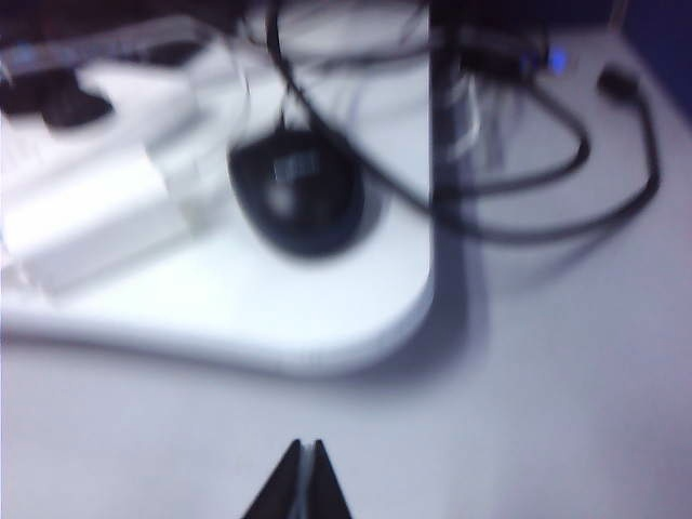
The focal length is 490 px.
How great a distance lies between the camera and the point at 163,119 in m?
0.299

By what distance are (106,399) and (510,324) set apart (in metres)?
0.204

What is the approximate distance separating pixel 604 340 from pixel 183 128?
27.2 cm

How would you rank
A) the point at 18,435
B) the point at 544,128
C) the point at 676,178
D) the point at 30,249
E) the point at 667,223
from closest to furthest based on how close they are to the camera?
the point at 30,249
the point at 18,435
the point at 667,223
the point at 676,178
the point at 544,128

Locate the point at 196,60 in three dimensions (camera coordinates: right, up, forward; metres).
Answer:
(-0.130, 0.166, 0.413)

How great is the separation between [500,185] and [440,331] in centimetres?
13.5

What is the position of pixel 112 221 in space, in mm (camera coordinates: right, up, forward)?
(-102, 16, 210)

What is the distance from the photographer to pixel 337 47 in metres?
0.408

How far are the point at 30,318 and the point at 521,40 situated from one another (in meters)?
0.499

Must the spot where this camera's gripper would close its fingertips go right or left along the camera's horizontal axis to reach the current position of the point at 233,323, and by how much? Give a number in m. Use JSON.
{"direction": "left", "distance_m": 0.039}

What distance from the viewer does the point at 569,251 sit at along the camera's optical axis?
0.289 m

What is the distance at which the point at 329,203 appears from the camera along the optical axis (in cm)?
20.9

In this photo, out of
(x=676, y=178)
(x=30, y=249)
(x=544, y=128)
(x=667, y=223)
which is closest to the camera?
(x=30, y=249)

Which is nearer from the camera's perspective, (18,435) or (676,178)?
(18,435)

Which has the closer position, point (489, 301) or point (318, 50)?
point (489, 301)

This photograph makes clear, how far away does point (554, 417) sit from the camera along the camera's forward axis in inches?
8.38

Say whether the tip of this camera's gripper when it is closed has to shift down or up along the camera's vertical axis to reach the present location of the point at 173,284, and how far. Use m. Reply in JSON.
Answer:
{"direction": "up", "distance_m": 0.025}

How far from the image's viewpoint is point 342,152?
223 mm

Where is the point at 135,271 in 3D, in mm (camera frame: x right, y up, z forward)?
(-98, -6, 224)

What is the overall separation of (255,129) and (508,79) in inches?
10.35

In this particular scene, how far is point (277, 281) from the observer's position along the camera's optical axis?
210 mm

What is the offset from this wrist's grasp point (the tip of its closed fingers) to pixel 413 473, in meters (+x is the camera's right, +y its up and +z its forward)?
(0.034, -0.050, 0.105)

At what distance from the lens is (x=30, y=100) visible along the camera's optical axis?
0.278 meters

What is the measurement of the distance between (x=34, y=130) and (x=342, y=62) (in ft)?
0.704

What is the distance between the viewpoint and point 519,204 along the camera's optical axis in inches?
12.79

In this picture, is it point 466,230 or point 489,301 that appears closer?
point 466,230

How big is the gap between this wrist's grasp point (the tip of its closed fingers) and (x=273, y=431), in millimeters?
133
